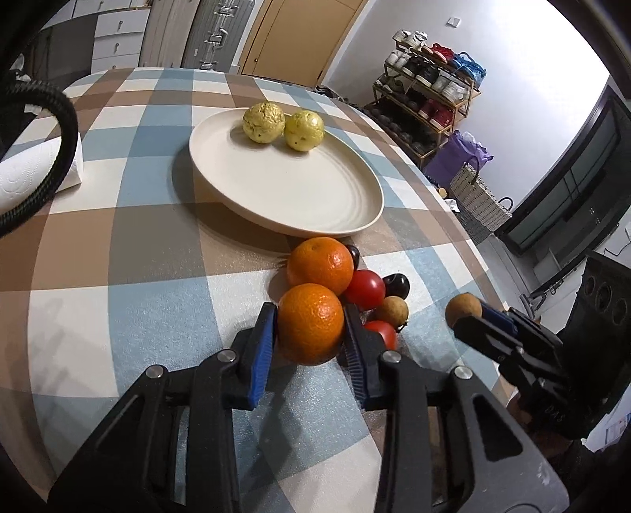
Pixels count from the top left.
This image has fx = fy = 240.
Question: What's the distance to the orange at (310, 336) from the camera position? Reply in plain English.
Answer: Roughly 10.0 cm.

Question: which one closer to camera, pixel (476, 85) or the shoe rack at (426, 91)? Reply in plain English.
Answer: The nearer one is pixel (476, 85).

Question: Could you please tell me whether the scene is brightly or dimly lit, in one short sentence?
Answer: The scene is brightly lit.

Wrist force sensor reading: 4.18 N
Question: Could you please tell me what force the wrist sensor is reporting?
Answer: 4.18 N

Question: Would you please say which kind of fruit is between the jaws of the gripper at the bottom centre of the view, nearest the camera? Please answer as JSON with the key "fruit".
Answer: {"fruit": "orange"}

Question: Seen from the camera, which is farther off, pixel (284, 40) or pixel (306, 67)? Reply in plain English.
Answer: The more distant is pixel (306, 67).

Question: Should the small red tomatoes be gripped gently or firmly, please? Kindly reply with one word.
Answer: Gently

